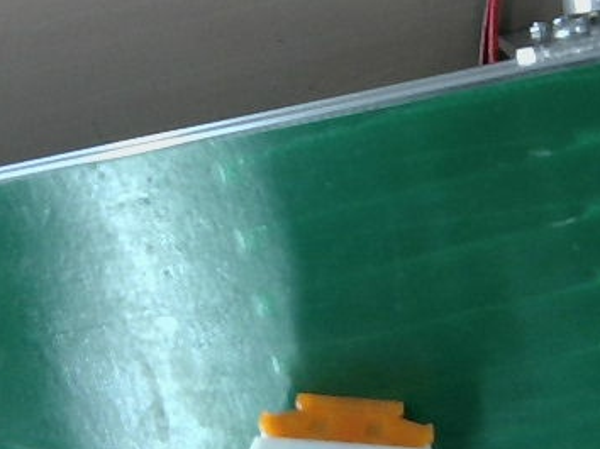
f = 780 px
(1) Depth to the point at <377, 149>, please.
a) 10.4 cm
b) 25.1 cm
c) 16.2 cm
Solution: c) 16.2 cm
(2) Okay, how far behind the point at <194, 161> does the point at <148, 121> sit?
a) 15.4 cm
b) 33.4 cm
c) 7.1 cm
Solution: c) 7.1 cm
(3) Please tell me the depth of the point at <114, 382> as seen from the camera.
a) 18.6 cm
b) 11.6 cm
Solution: a) 18.6 cm
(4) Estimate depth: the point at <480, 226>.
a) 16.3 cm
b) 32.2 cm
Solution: a) 16.3 cm
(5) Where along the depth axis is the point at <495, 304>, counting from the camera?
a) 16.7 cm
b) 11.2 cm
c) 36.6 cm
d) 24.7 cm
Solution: a) 16.7 cm
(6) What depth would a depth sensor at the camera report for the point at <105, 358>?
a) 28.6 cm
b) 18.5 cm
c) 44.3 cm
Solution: b) 18.5 cm
